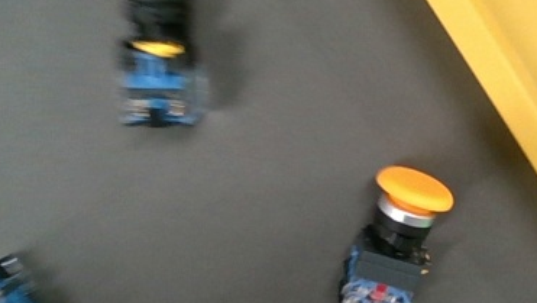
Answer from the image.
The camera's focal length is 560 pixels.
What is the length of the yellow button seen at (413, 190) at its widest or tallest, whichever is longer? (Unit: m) about 0.04 m
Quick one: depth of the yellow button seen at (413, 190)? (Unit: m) about 0.26 m
